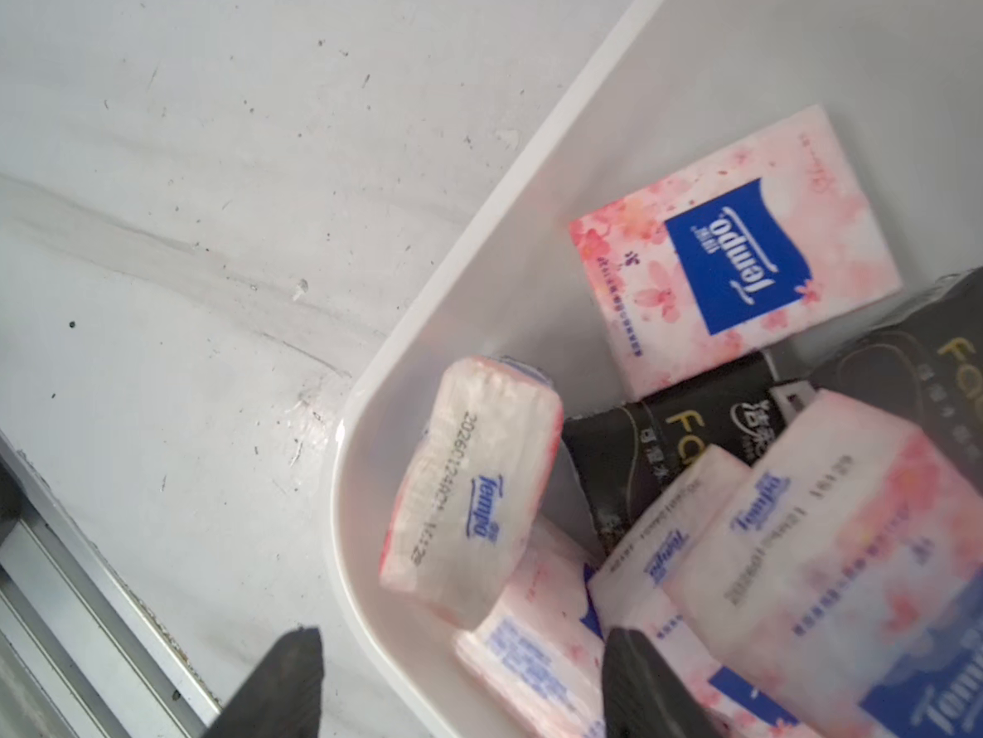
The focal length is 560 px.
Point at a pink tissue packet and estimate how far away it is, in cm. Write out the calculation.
Position in the image: (741, 251)
Opposite edges: (693, 164), (768, 345)
Size in pixels = √((768 − 693)² + (345 − 164)²) = 196 px
Actual size ≈ 5.1 cm
Distance from the camera = focal length × actual size ÷ size in pixels = 560 × 5.1 ÷ 196 = 14.6 cm
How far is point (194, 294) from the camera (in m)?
0.224
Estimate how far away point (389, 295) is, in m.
0.206
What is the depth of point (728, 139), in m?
0.179
